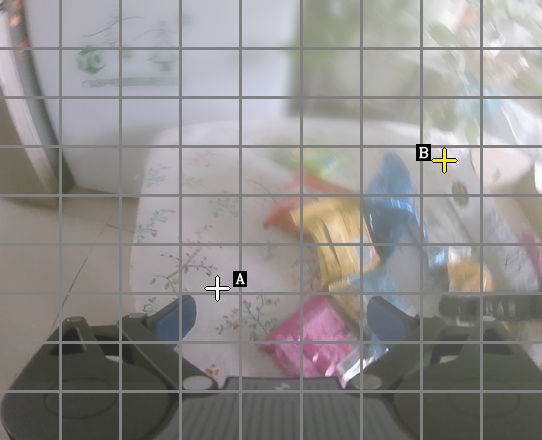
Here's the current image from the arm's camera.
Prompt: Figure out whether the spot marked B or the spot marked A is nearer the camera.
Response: It looks like the spot marked A is nearer.

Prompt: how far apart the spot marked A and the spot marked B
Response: They're about 44.0 cm apart.

